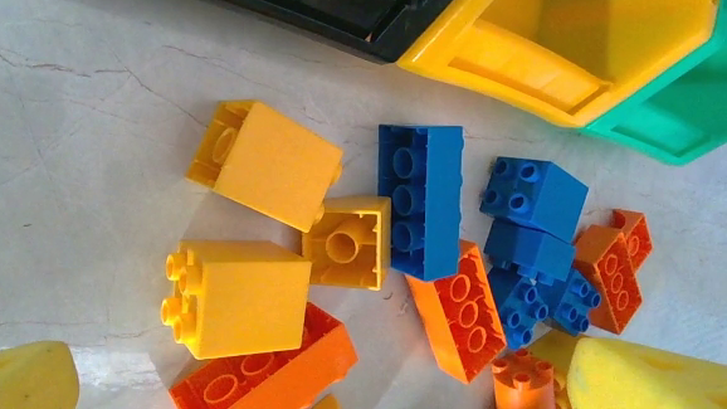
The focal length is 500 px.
The small blue brick near (418, 157) lies, in relation to the yellow cube near (258, 157), on the right side of it in the image.
The answer for where the yellow cube near (258, 157) is vertically in the image relative to the orange brick near (237, 400) is up.
from the camera's view, the orange brick near (237, 400) is, relative to the small blue brick near (418, 157), on the left.
the on-screen vertical direction for getting the orange brick near (237, 400) to the small blue brick near (418, 157) is up
